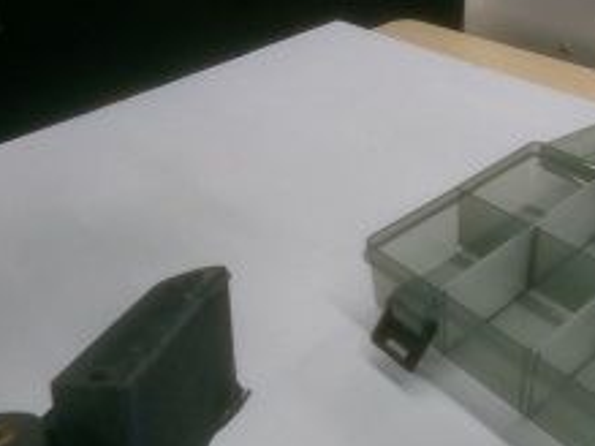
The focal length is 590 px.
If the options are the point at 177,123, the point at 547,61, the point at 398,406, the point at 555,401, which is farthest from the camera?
the point at 547,61

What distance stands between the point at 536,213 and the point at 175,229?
0.710 feet

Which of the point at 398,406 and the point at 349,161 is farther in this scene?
the point at 349,161

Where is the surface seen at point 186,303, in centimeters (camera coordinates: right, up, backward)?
(-1.4, -1.1, -8.1)

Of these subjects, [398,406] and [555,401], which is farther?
[398,406]

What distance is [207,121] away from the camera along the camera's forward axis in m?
0.489

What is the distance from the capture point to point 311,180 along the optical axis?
39.7 centimetres

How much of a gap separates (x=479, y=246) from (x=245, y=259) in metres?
0.131

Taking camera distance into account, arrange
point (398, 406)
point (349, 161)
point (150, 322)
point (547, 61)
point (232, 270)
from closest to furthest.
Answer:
point (150, 322)
point (398, 406)
point (232, 270)
point (349, 161)
point (547, 61)

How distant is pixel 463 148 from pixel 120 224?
22.9cm

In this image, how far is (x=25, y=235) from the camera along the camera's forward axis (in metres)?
0.395

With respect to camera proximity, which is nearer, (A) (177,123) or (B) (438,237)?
(B) (438,237)

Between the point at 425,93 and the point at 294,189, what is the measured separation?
0.154 metres

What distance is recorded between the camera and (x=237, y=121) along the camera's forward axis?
48.2cm

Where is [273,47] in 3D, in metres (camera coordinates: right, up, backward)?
(-0.021, 0.171, -0.599)

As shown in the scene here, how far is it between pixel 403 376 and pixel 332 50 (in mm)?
389

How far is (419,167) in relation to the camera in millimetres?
391

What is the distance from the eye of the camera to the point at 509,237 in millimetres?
279

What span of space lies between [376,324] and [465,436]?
0.062 metres

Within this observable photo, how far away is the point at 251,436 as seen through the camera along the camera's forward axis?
0.808 feet

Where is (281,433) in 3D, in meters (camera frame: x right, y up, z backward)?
(-0.006, -0.088, -0.245)

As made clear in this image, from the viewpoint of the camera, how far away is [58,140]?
49.8 centimetres

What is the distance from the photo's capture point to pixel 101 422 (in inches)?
2.54
